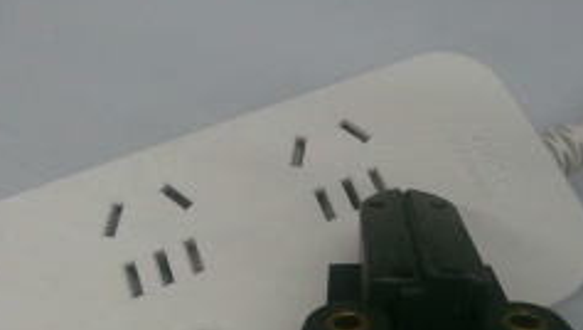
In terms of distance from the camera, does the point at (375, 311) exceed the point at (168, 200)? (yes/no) no
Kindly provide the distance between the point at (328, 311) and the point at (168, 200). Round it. around 6 cm
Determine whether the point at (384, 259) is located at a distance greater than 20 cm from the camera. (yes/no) no
